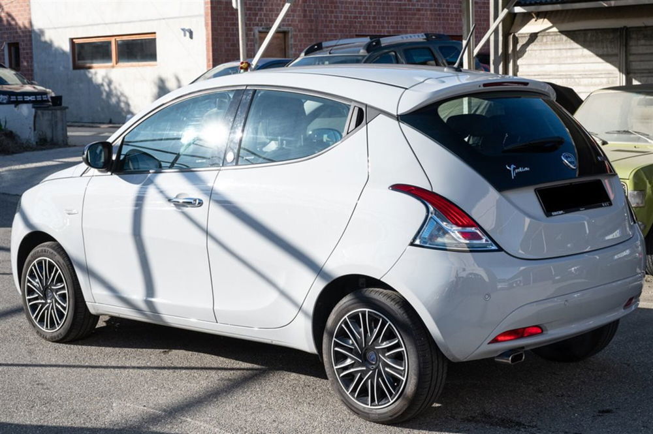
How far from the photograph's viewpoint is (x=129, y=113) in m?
28.1

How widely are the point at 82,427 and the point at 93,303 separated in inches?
56.6

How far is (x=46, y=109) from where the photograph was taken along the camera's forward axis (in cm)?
1994

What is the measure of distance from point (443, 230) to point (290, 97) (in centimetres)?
131

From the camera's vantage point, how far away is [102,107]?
2891 centimetres

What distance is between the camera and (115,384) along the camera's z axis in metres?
5.55

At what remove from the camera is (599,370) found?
5.65 m

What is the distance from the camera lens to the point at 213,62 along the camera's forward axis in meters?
25.6

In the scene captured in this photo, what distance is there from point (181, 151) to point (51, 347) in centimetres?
166

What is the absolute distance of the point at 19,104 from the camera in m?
19.6

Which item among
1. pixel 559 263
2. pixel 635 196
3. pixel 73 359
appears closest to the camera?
pixel 559 263

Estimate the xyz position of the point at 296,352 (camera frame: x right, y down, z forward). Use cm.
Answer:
(-19, 86, 619)

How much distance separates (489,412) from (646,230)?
3329mm

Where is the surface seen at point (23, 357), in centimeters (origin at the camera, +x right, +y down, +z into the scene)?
(-190, 88, 612)

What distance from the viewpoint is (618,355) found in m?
5.91

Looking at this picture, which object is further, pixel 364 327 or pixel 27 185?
pixel 27 185

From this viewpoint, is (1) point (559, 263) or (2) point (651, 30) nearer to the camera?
(1) point (559, 263)

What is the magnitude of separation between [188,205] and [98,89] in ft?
80.5

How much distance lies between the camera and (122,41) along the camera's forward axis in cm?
2819

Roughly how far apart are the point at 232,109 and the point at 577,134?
1.91 meters

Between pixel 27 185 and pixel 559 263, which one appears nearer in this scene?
pixel 559 263

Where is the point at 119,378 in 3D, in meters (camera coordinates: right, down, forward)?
(-1.20, 0.93, 5.68)

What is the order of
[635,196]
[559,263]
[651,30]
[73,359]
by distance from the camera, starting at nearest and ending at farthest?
[559,263]
[73,359]
[635,196]
[651,30]
